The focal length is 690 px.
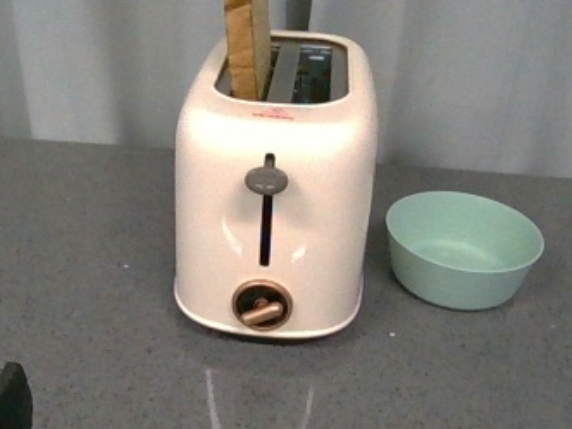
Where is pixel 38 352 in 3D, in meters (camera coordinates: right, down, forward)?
(-0.170, 0.095, 0.458)

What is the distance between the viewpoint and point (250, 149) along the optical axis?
0.401 m

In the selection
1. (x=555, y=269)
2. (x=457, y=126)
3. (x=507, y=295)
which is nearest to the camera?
(x=507, y=295)

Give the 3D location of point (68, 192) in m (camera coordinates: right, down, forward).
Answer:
(-0.215, -0.022, 0.667)

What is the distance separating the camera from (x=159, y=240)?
595 millimetres

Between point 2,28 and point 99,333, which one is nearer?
point 99,333

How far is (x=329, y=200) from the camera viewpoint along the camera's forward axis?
1.355 feet

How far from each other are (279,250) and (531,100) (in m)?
0.406

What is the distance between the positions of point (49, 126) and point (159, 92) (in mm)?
135

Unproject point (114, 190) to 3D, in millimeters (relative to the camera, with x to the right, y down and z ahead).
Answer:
(-171, -24, 676)

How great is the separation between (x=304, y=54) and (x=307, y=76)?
0.194 ft

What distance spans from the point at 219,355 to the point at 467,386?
166mm

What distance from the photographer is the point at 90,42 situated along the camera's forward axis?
705 millimetres

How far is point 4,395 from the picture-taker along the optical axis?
0.087 meters

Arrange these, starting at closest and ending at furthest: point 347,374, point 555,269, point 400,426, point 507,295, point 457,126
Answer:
point 400,426 → point 347,374 → point 507,295 → point 555,269 → point 457,126

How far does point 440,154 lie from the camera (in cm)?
75.5

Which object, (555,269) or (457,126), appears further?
(457,126)

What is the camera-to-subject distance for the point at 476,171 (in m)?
0.765

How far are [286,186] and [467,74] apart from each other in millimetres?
372

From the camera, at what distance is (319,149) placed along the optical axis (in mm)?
401

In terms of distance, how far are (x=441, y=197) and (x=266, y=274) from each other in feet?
0.753

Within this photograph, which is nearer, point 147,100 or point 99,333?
point 99,333

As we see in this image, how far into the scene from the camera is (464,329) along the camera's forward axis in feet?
1.673
